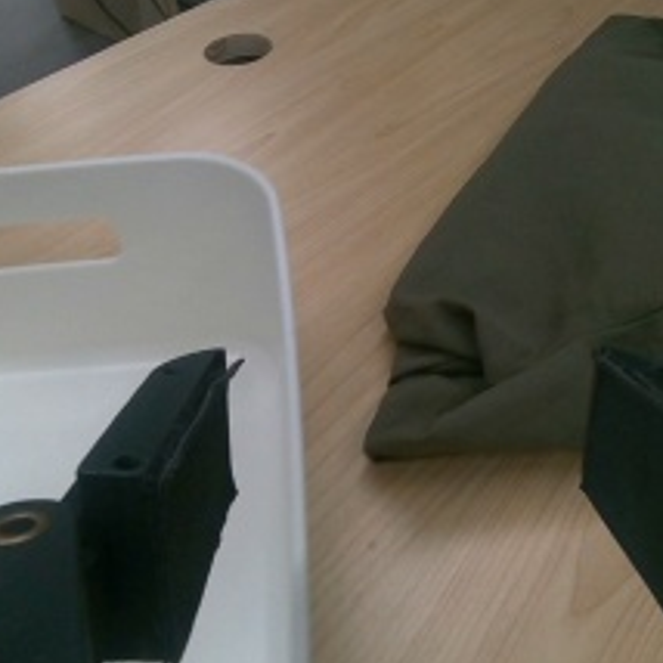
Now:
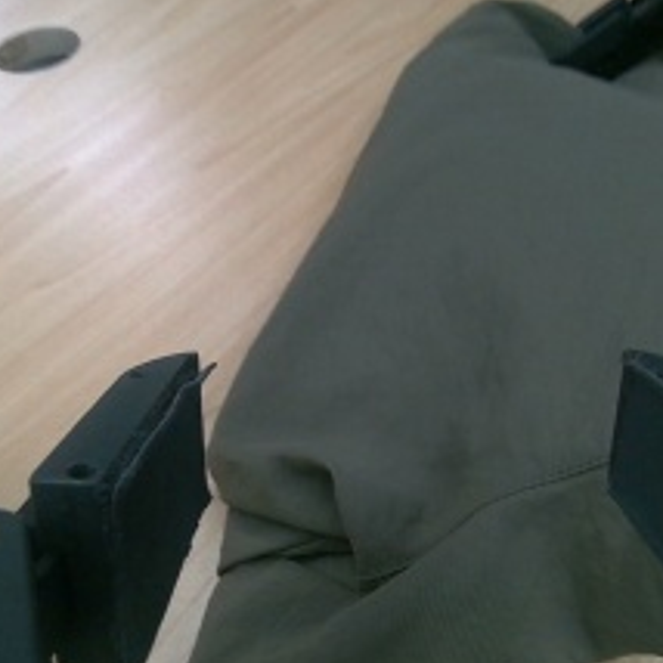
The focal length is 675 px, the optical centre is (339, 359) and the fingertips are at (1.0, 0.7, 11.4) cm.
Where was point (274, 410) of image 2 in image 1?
[435, 283]
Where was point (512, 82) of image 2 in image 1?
[638, 77]
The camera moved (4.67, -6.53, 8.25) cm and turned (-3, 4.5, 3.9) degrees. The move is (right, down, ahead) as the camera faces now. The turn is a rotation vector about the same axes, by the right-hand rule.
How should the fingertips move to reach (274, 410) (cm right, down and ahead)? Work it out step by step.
In image 1: (435, 283)
Lens distortion: small
Corrected for the turn = (435, 283) rotated by (3, -4.5, -3.9) degrees = (375, 243)
Disparity in y = 243 - 410 = -167 px
Pixels from centre = 243 - 359 = -116 px
Depth = (focal length * move down - pixels from centre * move ahead) / disparity = (675 * (-6.53) - (-116) * 8.25) / (-167) = (-4407.75 - (-957)) / (-167) = -3450.75 / (-167) = 20.7 cm
Right of the camera = (x - centre x) * depth / focal length = (274 - 339) * 20.7 / 675 = -2.0 cm
Down from the camera = (y - centre y) * depth / focal length = (410 - 359) * 20.7 / 675 = 1.6 cm
Offset = (right, down, depth) - fingertips = (-2.0, 1.6, 20.7) - (1.0, 0.7, 11.4) = (-3.0, 0.9, 9.3) cm
If I closed now, would that point be between the fingertips? no
